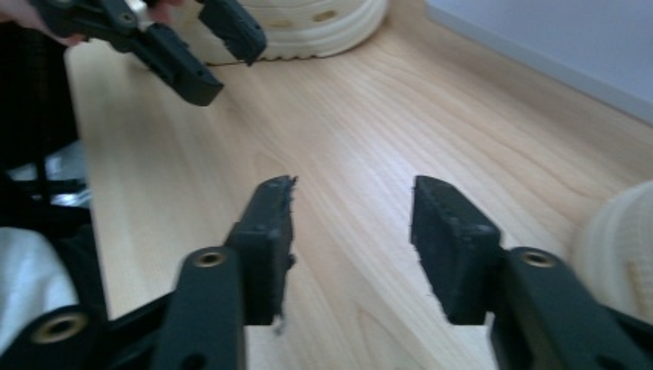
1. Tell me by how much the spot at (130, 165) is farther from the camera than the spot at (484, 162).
0.070 m.
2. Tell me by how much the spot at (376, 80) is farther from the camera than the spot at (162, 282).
0.045 m.
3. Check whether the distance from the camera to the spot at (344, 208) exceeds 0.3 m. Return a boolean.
False
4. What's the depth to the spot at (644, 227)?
0.157 m.
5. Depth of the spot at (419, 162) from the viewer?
0.204 m.
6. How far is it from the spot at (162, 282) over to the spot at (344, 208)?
0.120 m.
